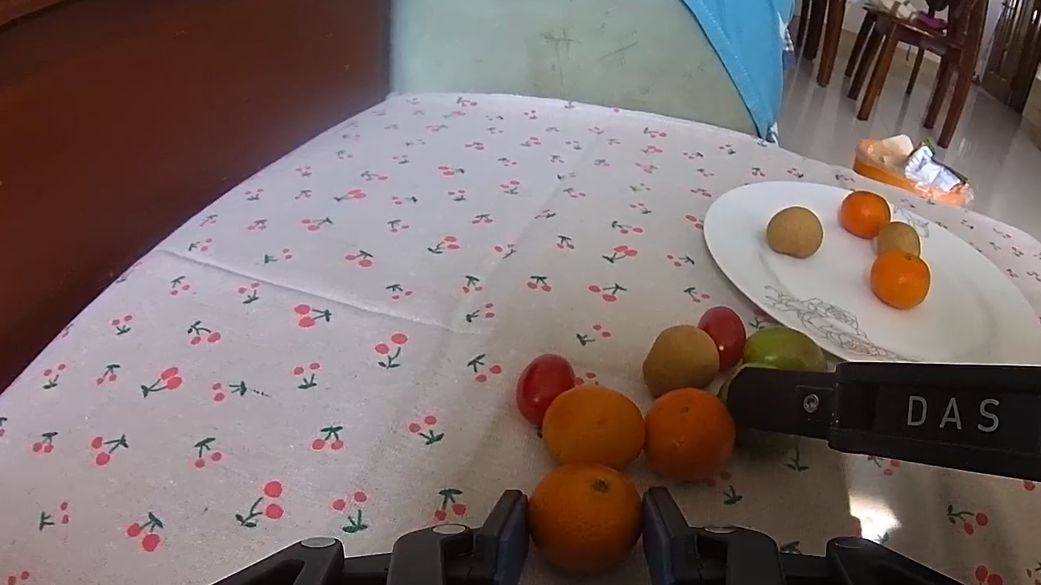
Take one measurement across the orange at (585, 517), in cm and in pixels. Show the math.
Actual span ≈ 2.7 cm
Endpoints: (585, 464), (585, 574)
Apparent span = 574 - 464 = 110 px
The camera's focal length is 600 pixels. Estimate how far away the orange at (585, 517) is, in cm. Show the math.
Depth = focal length · actual span / apparent span = 600 · 2.7 / 110 = 14.7 cm
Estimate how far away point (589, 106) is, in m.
0.439
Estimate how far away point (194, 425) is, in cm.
17.4
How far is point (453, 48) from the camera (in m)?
0.440
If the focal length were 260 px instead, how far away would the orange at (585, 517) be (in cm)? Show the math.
Depth = focal length · actual span / apparent span = 260 · 2.7 / 110 = 6.4 cm
